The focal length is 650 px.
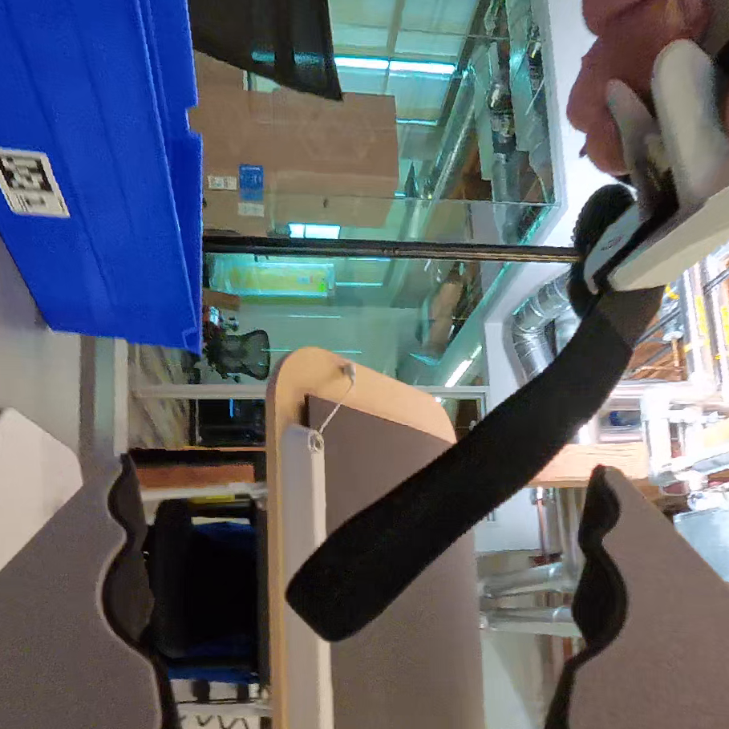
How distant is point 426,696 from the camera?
0.46 m

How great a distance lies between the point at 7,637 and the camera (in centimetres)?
7.7

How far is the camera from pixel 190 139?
592 mm

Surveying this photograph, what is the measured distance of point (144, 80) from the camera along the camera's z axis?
313mm

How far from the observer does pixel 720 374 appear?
320.1 centimetres
